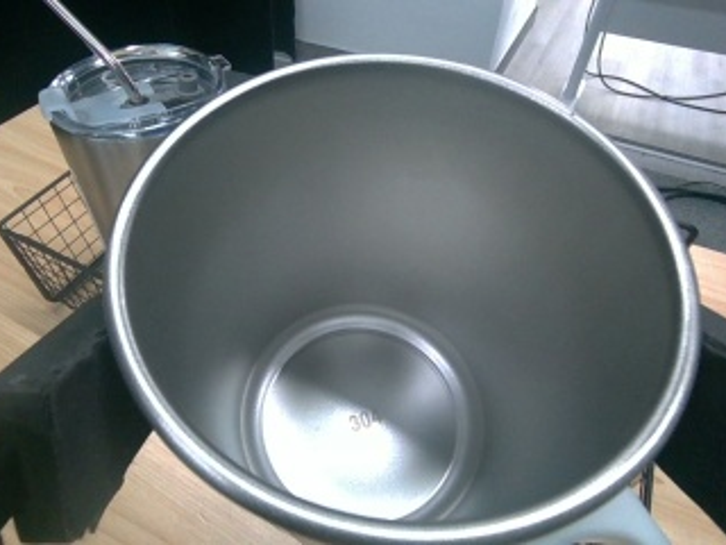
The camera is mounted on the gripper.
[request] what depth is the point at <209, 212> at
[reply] I'd say 0.089 m.
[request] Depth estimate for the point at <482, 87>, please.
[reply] 0.092 m.
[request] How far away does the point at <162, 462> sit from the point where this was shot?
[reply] Somewhere near 0.278 m.
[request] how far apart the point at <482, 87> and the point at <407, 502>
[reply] roughly 0.084 m
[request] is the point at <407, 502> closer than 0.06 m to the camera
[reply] no
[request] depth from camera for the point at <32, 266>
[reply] 0.316 m or so.
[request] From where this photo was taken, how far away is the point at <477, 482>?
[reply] Close to 0.101 m.
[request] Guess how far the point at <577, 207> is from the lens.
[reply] The depth is 0.090 m.
